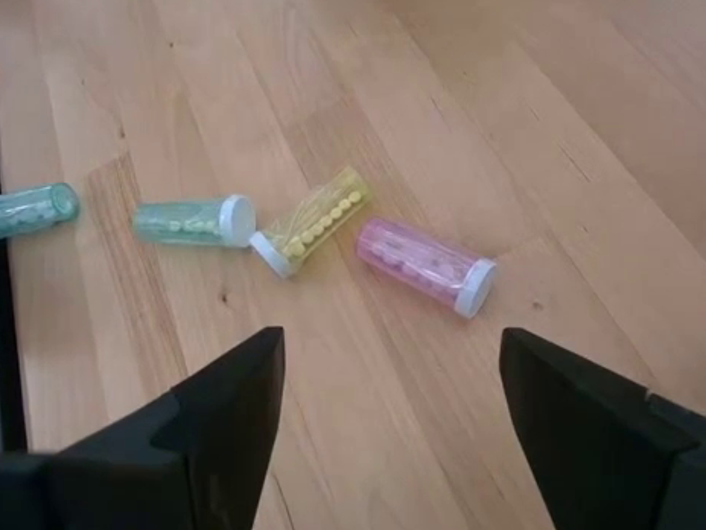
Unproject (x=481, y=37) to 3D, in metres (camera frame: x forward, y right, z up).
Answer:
(0.285, 0.075, 0.132)

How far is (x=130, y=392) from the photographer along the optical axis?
0.251 meters

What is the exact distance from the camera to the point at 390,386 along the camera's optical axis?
0.223 m

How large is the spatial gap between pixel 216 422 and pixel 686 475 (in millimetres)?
58

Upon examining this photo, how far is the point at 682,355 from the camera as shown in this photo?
0.657 ft

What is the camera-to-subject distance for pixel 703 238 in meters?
0.216

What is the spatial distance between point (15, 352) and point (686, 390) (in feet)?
1.106

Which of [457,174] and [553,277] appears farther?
[457,174]

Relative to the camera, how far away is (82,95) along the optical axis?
0.345 metres

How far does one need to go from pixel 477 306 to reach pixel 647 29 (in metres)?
0.184

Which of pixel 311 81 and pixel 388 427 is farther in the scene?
pixel 311 81

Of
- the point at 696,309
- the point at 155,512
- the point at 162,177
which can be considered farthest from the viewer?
the point at 162,177

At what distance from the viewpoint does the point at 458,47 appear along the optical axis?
0.937ft

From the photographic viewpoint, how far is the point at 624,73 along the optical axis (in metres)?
0.255

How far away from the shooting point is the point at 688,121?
23.7 centimetres

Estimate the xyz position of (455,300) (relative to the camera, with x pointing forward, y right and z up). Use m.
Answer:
(0.214, 0.044, -0.015)

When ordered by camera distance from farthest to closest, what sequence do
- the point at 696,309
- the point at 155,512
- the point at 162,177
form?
the point at 162,177, the point at 696,309, the point at 155,512

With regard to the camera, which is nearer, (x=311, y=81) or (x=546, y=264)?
(x=546, y=264)

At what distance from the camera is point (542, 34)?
27.6 centimetres

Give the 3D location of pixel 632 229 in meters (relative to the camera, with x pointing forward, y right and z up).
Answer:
(0.224, 0.128, 0.016)

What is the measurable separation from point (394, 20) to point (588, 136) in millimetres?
139

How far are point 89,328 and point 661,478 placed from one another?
0.916ft

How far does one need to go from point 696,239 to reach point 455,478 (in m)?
0.148
